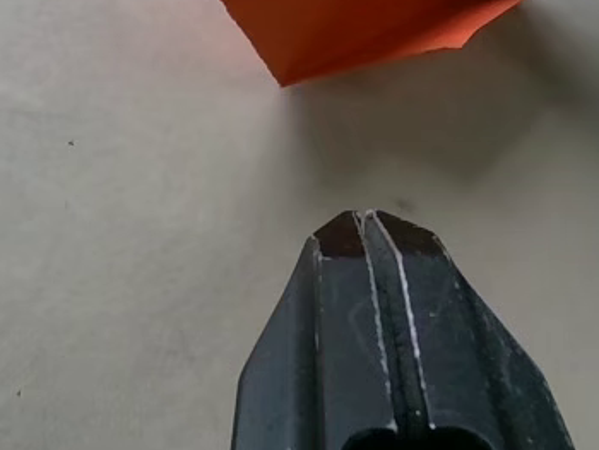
Checking pixel (x=307, y=125) against pixel (x=557, y=420), the farther from the camera turns out to be pixel (x=307, y=125).
Pixel (x=173, y=243) appears at a camera distance of 133 mm.
The depth of pixel (x=450, y=372) is 63 mm.
Pixel (x=557, y=420) and pixel (x=307, y=125) are 106 mm apart.
